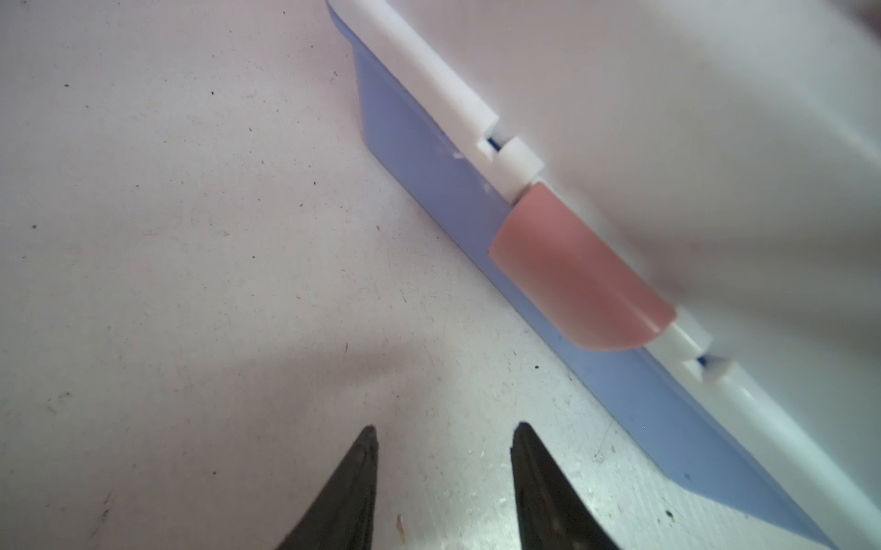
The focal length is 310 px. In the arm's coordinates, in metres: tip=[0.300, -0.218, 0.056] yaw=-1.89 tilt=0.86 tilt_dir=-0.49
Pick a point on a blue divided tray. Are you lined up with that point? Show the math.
Blue divided tray: at (689, 445)
Where the gripper would land, going straight down: (420, 433)
Error right in the picture: about 0.095 m
Error up in the picture: about -0.002 m
Picture right, in the arm's axes = (cos(yaw), sin(yaw)) = (cos(-1.89), sin(-1.89)) = (-0.314, -0.949)
Picture up, in the arm's axes = (-sin(yaw), cos(yaw)) = (0.949, -0.314)
Move = error right * picture right + error up * picture up = 0.095 * (-0.314, -0.949) + (-0.002) * (0.949, -0.314) = (-0.032, -0.090) m
Target = tip + move = (0.300, -0.218) + (-0.032, -0.090) = (0.268, -0.308) m
Length of the move = sqrt((-0.032)^2 + (-0.090)^2) = 0.096 m
Lined up (within 0.02 m)? 0.096 >= 0.02, so no
